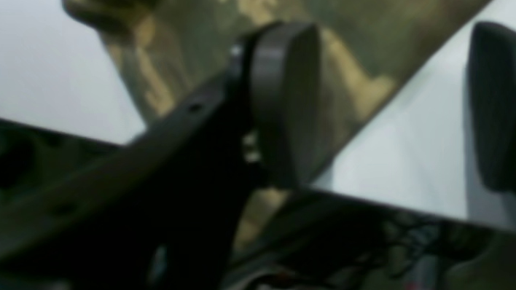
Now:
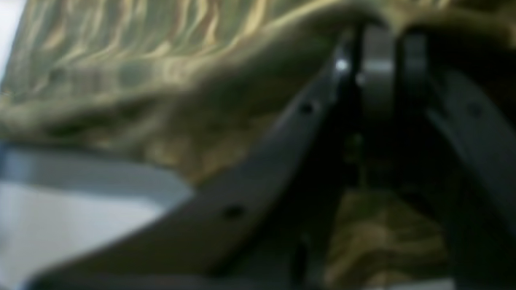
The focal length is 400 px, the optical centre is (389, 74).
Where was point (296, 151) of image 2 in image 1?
on the gripper
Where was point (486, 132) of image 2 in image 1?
on the gripper
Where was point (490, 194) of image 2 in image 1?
on the gripper
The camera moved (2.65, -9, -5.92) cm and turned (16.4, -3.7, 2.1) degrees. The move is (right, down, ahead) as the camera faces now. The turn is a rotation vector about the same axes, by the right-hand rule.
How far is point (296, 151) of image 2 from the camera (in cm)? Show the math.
In image 1: it moves with the camera, so can't triangulate
Estimated depth ≈ 7.2 cm
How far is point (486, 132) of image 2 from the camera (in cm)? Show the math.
In image 1: it moves with the camera, so can't triangulate
Estimated depth ≈ 7.7 cm
